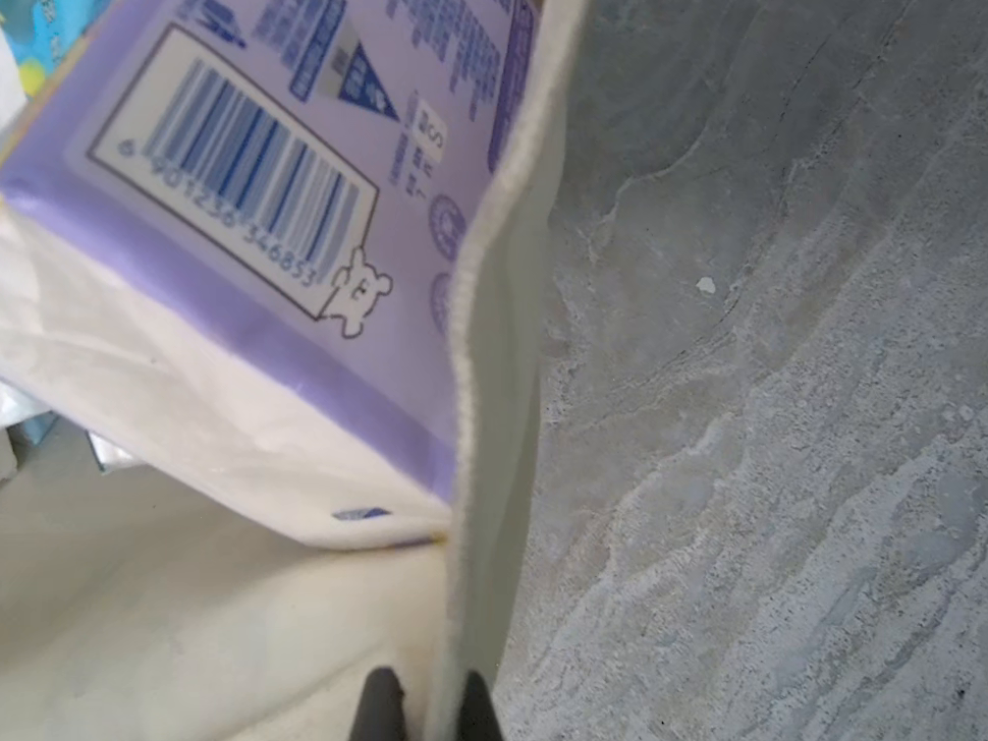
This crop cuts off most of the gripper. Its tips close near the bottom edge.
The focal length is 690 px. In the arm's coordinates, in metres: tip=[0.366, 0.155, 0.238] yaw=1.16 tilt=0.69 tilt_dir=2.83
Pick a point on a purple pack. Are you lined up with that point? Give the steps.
Purple pack: at (262, 192)
Going straight down, the gripper lands at: (456, 551)
Error right in the picture ≈ -0.024 m
Error up in the picture ≈ 0.069 m
Picture right, in the arm's axes = (cos(yaw), sin(yaw)) = (cos(1.16), sin(1.16)) = (0.399, 0.917)
Picture up, in the arm's axes = (-sin(yaw), cos(yaw)) = (-0.917, 0.399)
Move = error right × picture right + error up × picture up = -0.024 × (0.399, 0.917) + 0.069 × (-0.917, 0.399) = (-0.073, 0.006) m
Goal = tip + move = (0.366, 0.155) + (-0.073, 0.006) = (0.293, 0.161) m
Distance to move = √((-0.073)² + 0.006²) = 0.073 m
Lined up (within 0.02 m)? 0.073 ≥ 0.02, so no
